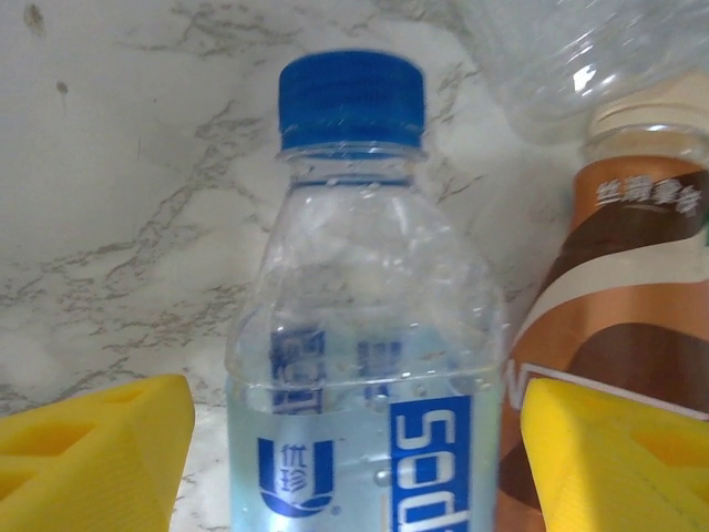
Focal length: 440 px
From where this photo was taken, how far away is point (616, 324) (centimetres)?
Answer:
It's about 10.4 centimetres away.
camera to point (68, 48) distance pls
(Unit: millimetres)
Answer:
Estimated at 106 millimetres.
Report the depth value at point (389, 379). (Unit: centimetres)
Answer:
7.6 centimetres or so.
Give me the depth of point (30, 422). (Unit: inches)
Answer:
Maybe 2.8 inches.
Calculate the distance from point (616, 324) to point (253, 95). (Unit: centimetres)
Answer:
Roughly 11.0 centimetres.
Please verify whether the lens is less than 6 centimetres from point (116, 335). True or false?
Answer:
False
